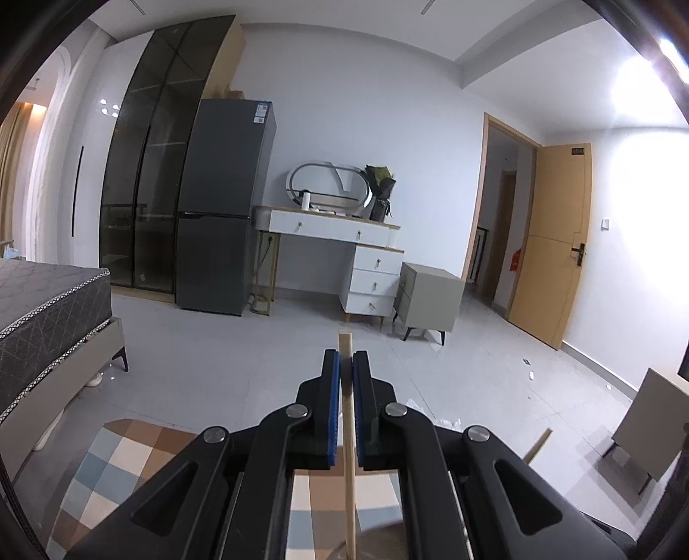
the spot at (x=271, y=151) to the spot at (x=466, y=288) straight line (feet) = 11.3
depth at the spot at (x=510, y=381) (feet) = 4.4
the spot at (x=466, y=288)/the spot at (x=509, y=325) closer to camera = spot at (x=509, y=325)
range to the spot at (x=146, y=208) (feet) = 4.6
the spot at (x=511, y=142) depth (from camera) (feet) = 8.8
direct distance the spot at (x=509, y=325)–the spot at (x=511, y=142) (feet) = 8.2
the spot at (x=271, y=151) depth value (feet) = 6.0
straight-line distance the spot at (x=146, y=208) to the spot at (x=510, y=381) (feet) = 8.7
